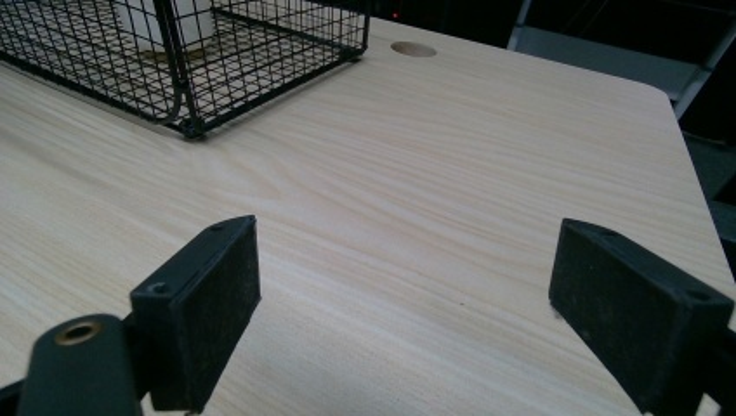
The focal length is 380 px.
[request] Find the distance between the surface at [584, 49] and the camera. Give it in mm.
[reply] Its depth is about 1737 millimeters.
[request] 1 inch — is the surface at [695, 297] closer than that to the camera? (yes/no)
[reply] No.
